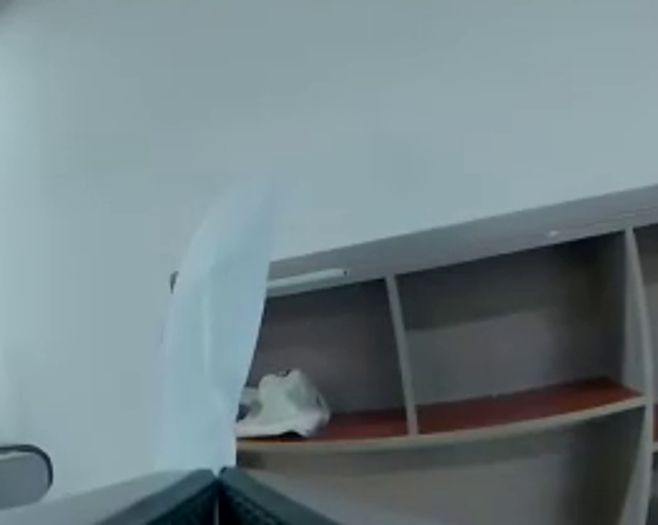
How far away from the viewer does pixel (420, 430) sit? about 0.473 m
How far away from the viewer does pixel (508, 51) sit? about 0.616 m
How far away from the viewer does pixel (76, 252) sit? about 0.744 m
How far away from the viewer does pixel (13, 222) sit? about 0.794 m
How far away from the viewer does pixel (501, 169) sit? about 0.605 m
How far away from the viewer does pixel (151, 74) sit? about 0.741 m
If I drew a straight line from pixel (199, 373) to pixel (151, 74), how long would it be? about 0.849 m
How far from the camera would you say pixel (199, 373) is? about 0.114 m
